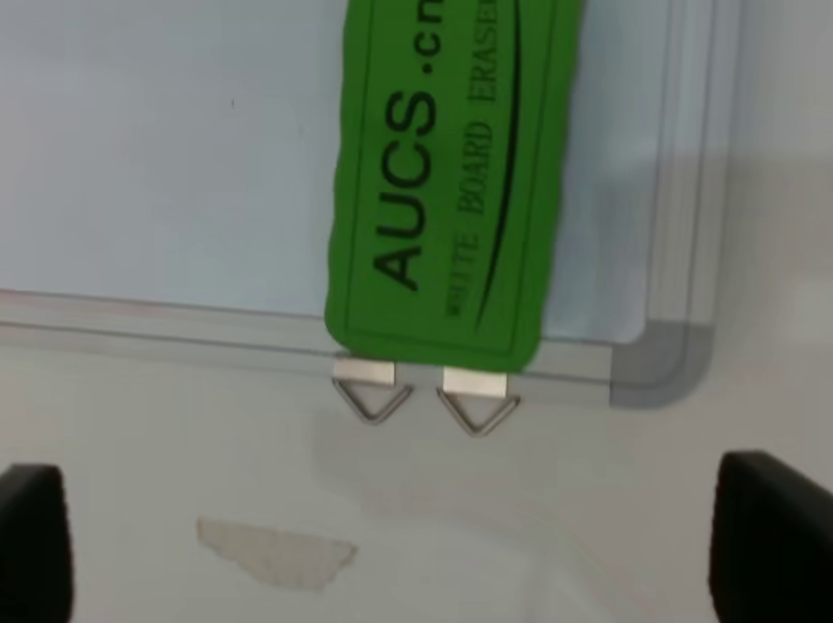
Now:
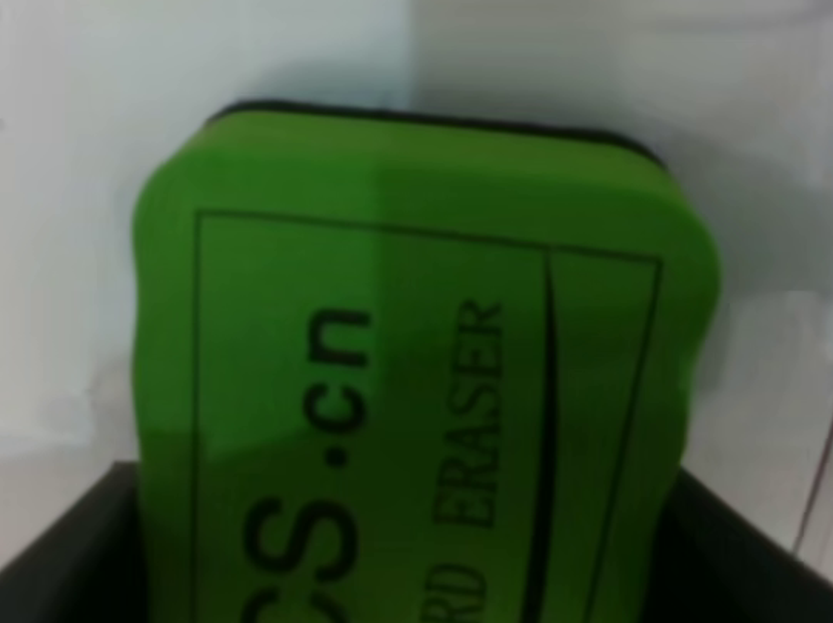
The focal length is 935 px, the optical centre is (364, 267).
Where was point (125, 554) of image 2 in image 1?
on the gripper
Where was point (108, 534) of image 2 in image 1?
on the gripper
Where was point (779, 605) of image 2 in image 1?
on the gripper
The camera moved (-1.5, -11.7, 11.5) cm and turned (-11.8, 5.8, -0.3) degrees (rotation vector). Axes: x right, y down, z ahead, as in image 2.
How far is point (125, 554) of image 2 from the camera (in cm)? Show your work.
Same point in image 1: it moves with the camera, so can't triangulate
Estimated depth ≈ 10.1 cm
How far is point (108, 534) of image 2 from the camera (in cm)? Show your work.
Same point in image 1: it moves with the camera, so can't triangulate
Estimated depth ≈ 9.7 cm
